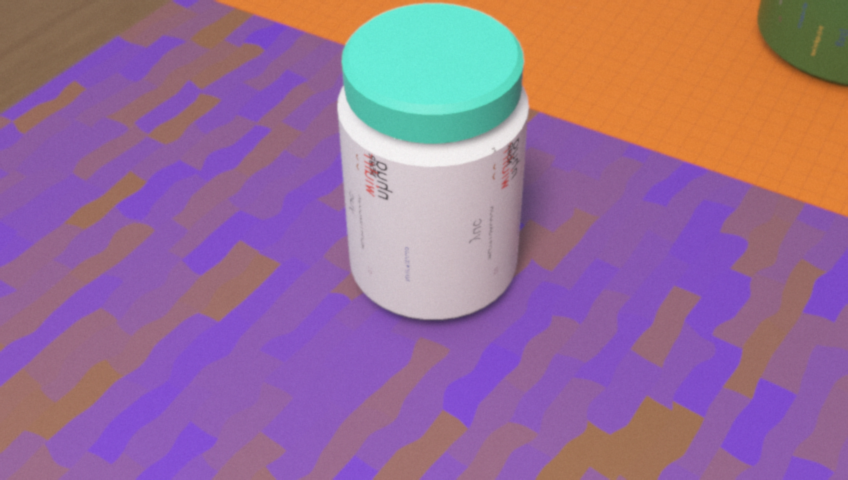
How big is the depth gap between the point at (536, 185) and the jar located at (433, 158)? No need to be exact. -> About 11cm.
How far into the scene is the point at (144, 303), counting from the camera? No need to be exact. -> About 40cm.
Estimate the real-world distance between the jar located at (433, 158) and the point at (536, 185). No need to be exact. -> About 11cm.
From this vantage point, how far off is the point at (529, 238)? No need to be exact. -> About 43cm.
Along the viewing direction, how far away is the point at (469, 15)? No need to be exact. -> About 36cm.
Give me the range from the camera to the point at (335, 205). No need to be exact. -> About 44cm.
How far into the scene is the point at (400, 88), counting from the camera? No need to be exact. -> About 33cm.
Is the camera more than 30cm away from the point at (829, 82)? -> Yes.
